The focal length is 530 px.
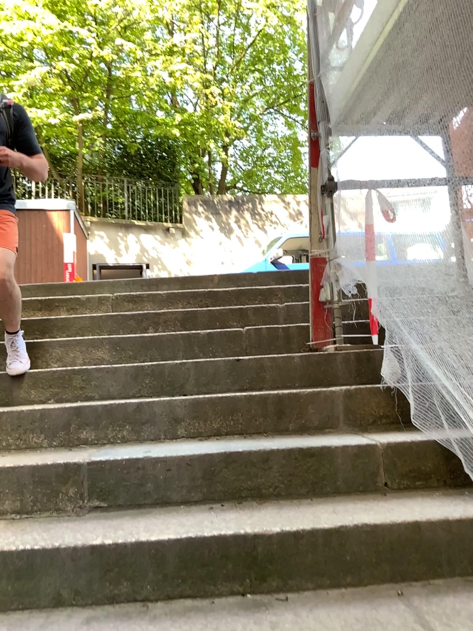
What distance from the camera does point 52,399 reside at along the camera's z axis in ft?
7.72

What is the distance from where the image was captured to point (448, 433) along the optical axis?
171cm

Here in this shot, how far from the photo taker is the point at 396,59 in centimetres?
196

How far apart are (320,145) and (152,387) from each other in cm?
160

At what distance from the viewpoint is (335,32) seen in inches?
106

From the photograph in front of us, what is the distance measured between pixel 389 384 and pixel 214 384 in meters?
0.79

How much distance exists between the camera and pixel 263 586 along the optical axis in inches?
57.0

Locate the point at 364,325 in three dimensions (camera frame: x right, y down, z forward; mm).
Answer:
(691, 63, 2867)

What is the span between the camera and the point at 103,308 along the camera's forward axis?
3.38 m

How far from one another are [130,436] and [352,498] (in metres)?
0.90

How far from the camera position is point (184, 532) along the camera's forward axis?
151 centimetres

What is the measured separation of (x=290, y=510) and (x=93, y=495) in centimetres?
66

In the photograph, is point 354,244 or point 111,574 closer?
point 111,574

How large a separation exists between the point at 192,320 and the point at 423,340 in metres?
1.64

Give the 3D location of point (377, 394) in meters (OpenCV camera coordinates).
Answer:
(0.58, 0.34, 2.20)

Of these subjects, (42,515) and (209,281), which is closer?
(42,515)

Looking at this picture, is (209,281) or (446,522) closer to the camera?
(446,522)

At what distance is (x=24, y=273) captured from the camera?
392 cm

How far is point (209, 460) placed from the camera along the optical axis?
182 centimetres

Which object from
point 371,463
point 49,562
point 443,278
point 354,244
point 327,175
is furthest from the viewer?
point 327,175

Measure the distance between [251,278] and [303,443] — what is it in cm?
211

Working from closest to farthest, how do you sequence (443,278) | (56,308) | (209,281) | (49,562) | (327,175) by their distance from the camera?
(49,562), (443,278), (327,175), (56,308), (209,281)

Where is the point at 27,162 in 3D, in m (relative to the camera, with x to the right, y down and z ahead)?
(-1.03, -0.74, 2.58)
